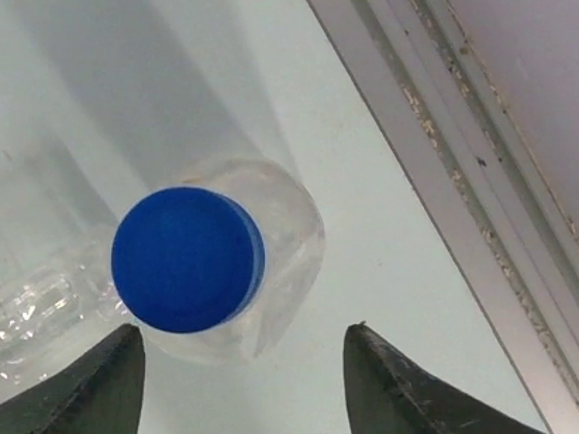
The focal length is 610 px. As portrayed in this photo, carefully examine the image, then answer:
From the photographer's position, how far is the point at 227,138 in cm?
35.0

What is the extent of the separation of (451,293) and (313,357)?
0.285 ft

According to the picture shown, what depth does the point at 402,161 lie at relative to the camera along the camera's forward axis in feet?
1.207

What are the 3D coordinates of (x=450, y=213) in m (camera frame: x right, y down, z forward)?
(0.095, -0.001, 0.369)

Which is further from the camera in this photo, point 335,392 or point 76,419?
point 335,392

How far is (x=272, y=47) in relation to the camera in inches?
13.83

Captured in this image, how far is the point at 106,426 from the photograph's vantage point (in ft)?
0.351

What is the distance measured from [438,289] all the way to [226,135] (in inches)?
5.90

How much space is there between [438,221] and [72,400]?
303 mm

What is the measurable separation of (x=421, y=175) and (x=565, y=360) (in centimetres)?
14.6

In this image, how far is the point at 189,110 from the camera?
35.0cm

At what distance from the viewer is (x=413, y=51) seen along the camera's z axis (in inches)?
14.79

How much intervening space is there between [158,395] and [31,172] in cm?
15.1

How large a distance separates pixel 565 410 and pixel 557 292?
0.239 ft

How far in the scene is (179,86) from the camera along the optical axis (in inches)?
13.77

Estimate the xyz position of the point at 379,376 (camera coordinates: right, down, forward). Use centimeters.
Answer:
(1.5, 2.8, 10.5)

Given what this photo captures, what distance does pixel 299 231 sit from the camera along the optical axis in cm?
35.0

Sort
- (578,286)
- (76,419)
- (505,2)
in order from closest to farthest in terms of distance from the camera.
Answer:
(76,419), (505,2), (578,286)

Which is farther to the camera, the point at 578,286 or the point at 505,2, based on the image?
the point at 578,286

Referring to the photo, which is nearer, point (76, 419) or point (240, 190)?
point (76, 419)

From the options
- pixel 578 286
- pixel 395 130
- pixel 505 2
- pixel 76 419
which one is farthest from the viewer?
pixel 578 286

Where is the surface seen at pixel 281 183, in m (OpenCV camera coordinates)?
(-0.005, -0.018, 0.350)

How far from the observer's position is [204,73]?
1.149 feet
